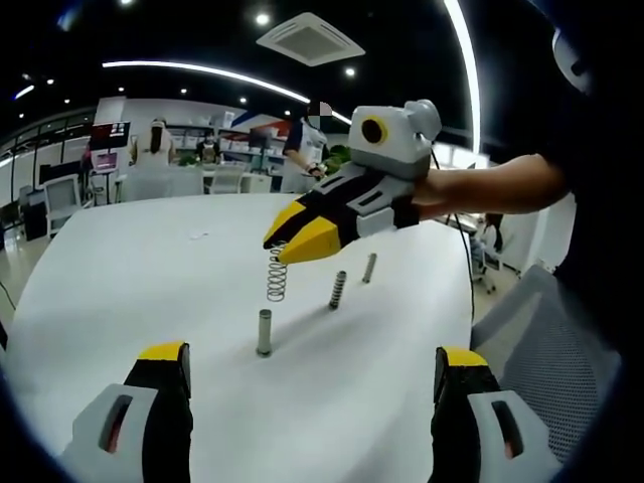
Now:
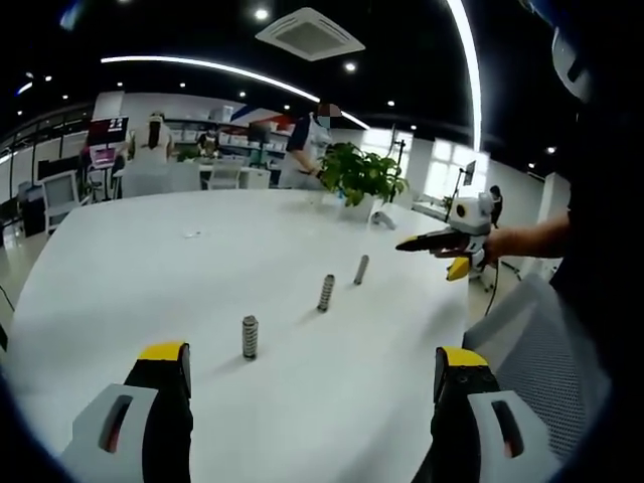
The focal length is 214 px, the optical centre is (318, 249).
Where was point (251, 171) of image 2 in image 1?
[252, 177]
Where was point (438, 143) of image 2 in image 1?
[437, 146]
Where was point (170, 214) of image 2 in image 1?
[174, 217]
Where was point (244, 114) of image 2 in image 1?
[244, 120]
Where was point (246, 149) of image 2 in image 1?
[247, 155]
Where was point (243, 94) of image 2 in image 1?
[243, 100]
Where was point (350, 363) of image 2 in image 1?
[364, 358]
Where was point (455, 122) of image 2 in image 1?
[454, 125]
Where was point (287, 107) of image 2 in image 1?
[287, 112]
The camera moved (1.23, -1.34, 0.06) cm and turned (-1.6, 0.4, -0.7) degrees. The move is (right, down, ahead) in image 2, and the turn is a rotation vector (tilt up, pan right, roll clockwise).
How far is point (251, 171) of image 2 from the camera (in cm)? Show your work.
Same point in image 1: (252, 177)
Lens distortion: too large to triangulate
Depth ≈ 289.1 cm
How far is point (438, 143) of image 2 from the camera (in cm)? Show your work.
Same point in image 1: (437, 146)
Lens distortion: too large to triangulate
Depth ≈ 414.1 cm
